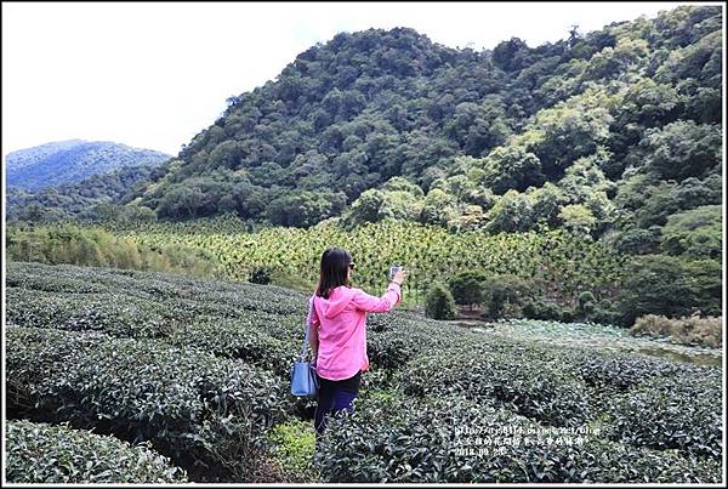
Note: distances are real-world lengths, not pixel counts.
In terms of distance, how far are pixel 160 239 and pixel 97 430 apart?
3351 centimetres

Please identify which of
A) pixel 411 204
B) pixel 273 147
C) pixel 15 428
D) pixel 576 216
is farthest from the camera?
pixel 273 147

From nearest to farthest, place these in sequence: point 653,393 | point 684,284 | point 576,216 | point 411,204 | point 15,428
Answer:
point 15,428 < point 653,393 < point 684,284 < point 576,216 < point 411,204

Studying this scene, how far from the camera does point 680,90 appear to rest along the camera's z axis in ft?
122

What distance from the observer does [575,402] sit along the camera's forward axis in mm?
4746

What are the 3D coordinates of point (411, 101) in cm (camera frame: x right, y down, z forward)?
(561, -1675, 6719)

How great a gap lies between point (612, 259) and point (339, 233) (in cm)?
1737

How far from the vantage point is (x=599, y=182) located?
3659cm

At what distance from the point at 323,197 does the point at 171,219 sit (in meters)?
13.6

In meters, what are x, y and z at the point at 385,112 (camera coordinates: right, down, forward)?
(2.48, -15.46, 67.12)

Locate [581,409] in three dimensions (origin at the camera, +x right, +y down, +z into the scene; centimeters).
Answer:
(179, 135, 471)

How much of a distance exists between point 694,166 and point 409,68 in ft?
174

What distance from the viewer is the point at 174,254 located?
23.9 metres

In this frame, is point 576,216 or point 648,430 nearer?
point 648,430

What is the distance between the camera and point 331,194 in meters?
50.1

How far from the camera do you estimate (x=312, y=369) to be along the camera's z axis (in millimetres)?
3557

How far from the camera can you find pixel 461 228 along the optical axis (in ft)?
119

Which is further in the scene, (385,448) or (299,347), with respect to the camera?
(299,347)

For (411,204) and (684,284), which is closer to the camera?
(684,284)

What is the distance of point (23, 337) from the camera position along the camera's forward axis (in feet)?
16.1

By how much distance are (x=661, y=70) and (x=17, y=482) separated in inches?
1880

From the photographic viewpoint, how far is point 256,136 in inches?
2623

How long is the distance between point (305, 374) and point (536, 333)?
16.7 metres
